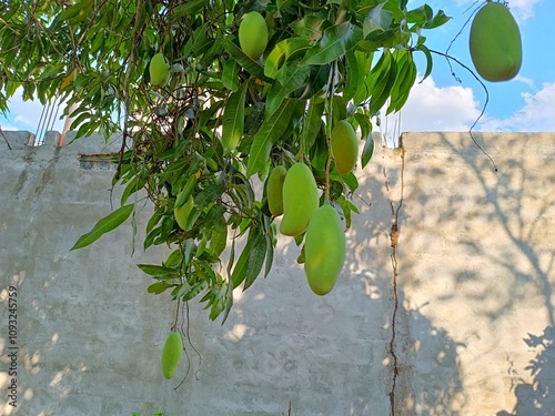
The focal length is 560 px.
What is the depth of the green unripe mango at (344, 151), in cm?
62.0
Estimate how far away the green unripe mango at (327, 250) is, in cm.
47.0
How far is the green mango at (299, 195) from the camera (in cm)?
53.6
